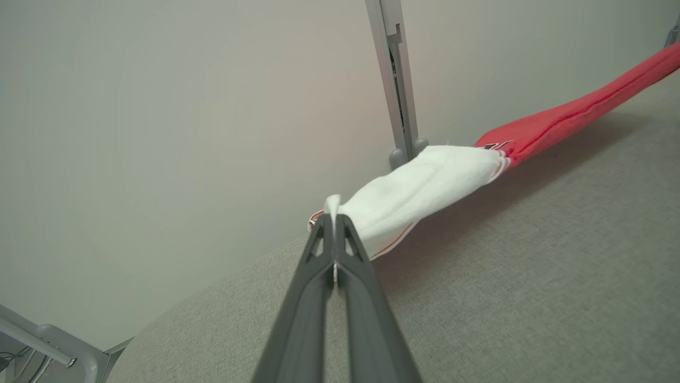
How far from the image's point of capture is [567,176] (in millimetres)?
254

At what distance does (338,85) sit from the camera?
526 mm

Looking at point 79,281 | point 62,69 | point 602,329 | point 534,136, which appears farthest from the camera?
point 79,281

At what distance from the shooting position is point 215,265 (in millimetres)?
648

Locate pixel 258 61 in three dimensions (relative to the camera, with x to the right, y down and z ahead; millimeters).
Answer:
(-146, -258, 459)

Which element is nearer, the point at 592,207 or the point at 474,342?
the point at 474,342

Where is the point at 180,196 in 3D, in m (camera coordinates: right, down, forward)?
(-0.331, -0.018, 0.533)

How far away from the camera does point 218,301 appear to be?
29.6cm

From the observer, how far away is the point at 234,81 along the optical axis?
1.514 feet

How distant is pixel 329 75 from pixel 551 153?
1.306ft

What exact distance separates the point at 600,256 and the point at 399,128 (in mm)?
498

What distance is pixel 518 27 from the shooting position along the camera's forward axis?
581mm

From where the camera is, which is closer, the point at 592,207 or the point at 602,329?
the point at 602,329

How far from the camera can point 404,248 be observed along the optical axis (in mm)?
253

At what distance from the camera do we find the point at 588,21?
2.061ft

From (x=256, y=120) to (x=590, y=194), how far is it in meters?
0.508

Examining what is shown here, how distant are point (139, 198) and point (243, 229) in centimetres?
21.6
